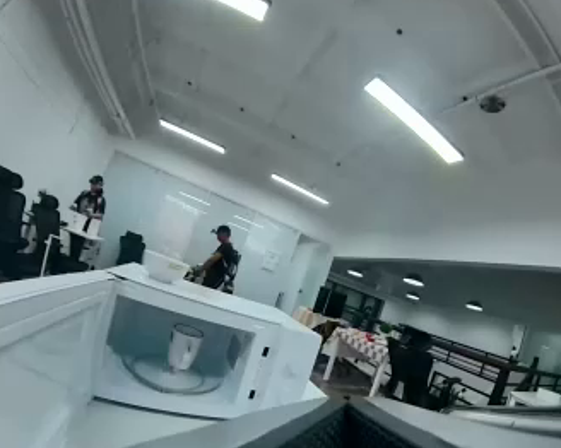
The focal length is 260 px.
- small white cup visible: 1.
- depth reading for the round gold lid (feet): Not in view.
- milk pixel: Milk not found.
